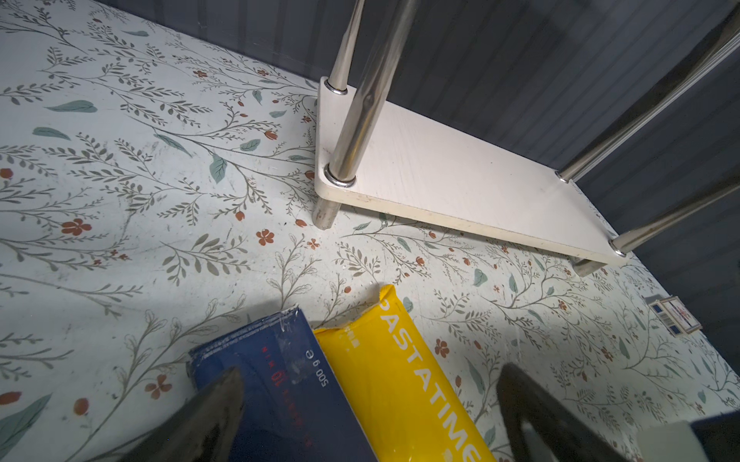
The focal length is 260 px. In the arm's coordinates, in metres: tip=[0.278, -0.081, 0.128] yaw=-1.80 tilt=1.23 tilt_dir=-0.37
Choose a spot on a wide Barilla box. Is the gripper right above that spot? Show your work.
Wide Barilla box: pixel (299, 420)
Spot straight below the gripper: (315, 420)
Error right in the picture ≈ -0.009 m
Error up in the picture ≈ -0.001 m
Picture right, in the arm's axes = (cos(yaw), sin(yaw)) = (cos(-1.80), sin(-1.80)) = (-0.227, -0.974)
Picture up, in the arm's axes = (-sin(yaw), cos(yaw)) = (0.974, -0.227)
Move = error right * picture right + error up * picture up = -0.009 * (-0.227, -0.974) + (-0.001) * (0.974, -0.227) = (0.001, 0.009) m
Target = tip + move = (0.278, -0.081) + (0.001, 0.009) = (0.279, -0.072) m
Length of the move = sqrt(0.001^2 + 0.009^2) = 0.009 m
Lined up (within 0.02 m)? 0.009 < 0.02, so yes
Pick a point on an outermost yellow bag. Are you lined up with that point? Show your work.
Outermost yellow bag: pixel (417, 424)
Spot straight below the gripper: (315, 420)
Error right in the picture ≈ 0.074 m
Error up in the picture ≈ 0.003 m
Picture right, in the arm's axes = (cos(yaw), sin(yaw)) = (cos(-1.80), sin(-1.80)) = (-0.227, -0.974)
Picture up, in the arm's axes = (-sin(yaw), cos(yaw)) = (0.974, -0.227)
Move = error right * picture right + error up * picture up = 0.074 * (-0.227, -0.974) + 0.003 * (0.974, -0.227) = (-0.014, -0.073) m
Target = tip + move = (0.278, -0.081) + (-0.014, -0.073) = (0.264, -0.154) m
Length of the move = sqrt((-0.014)^2 + (-0.073)^2) = 0.074 m
Lined up (within 0.02 m)? 0.074 >= 0.02, so no
